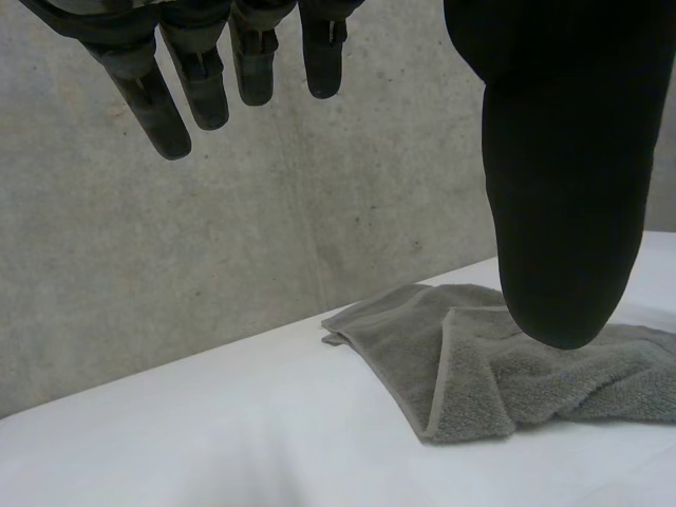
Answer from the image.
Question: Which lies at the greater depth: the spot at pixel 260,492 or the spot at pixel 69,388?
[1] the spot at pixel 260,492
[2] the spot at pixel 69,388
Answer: [2]

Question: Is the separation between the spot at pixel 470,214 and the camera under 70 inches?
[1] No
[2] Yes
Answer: [2]

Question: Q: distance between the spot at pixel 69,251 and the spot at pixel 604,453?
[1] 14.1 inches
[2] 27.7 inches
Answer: [2]

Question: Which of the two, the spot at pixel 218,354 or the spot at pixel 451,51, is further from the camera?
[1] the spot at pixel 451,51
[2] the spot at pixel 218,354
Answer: [1]

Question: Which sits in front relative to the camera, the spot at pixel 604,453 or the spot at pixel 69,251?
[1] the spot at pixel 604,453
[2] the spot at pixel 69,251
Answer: [1]

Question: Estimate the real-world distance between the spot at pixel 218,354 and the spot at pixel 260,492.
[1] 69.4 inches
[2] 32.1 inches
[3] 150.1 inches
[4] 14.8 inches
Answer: [4]

